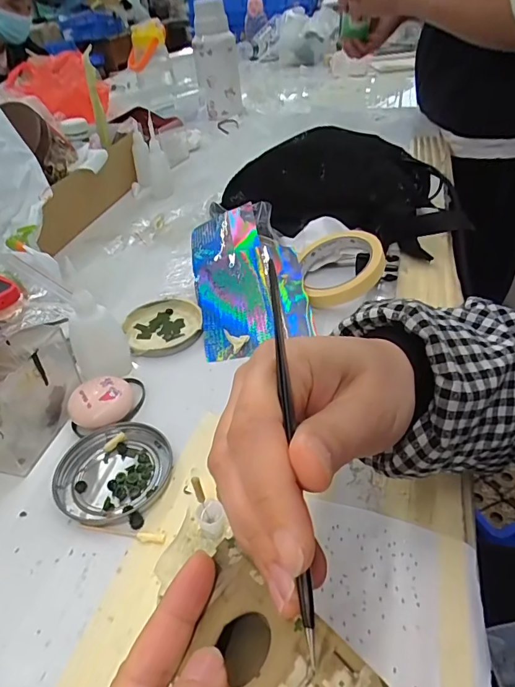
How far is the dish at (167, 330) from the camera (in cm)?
44.7
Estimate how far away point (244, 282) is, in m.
0.43
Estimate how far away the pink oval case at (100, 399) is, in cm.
35.9
